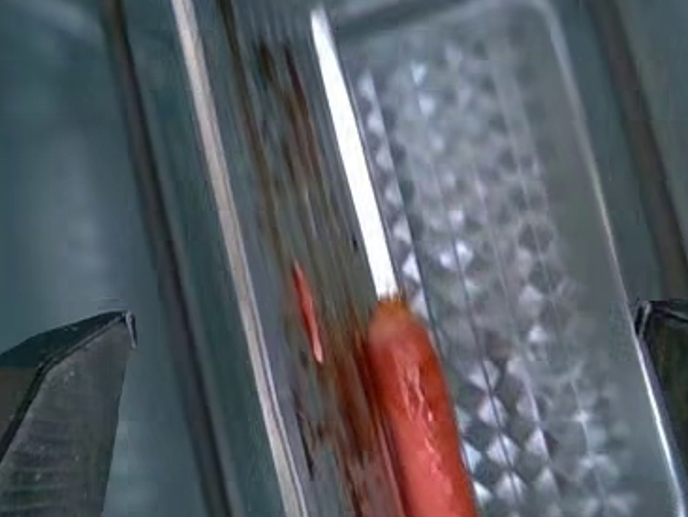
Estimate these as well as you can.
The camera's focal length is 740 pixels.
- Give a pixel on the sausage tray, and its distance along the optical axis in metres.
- (536, 311), 0.34m
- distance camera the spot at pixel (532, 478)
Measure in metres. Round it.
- 0.33m or so.
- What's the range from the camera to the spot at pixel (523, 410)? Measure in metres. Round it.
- Close to 0.33m.
